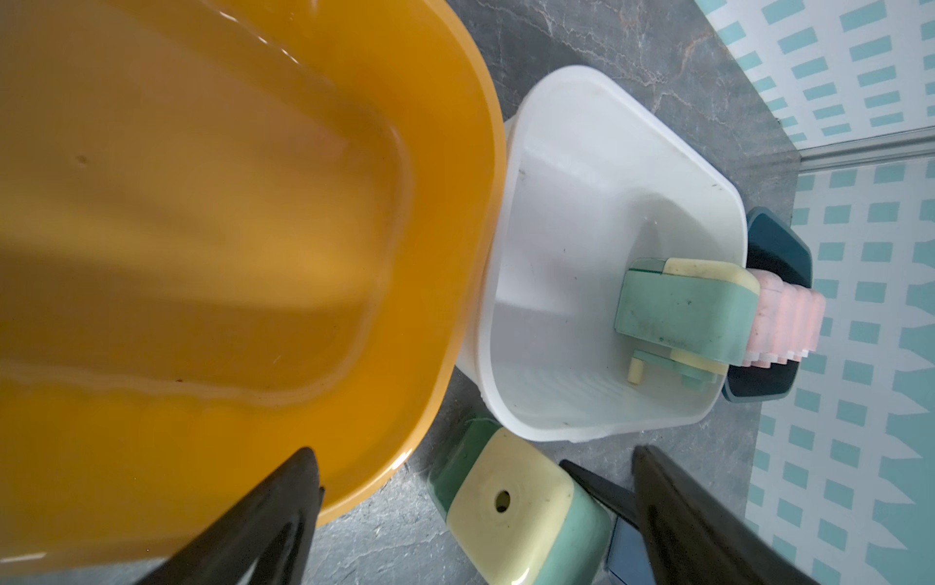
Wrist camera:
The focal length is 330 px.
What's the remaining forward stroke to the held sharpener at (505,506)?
3.8 cm.
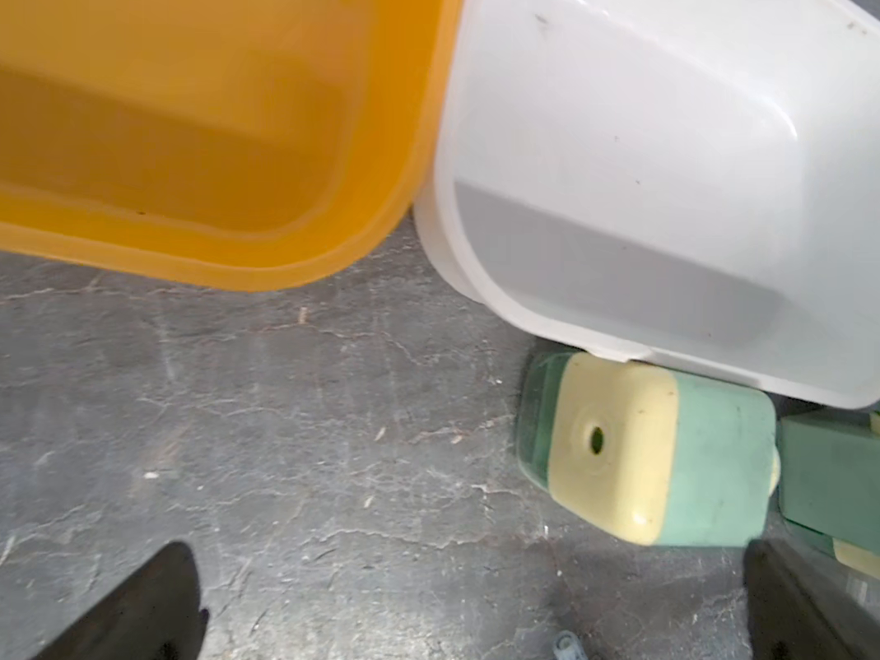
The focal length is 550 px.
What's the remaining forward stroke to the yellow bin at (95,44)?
13.1 cm.
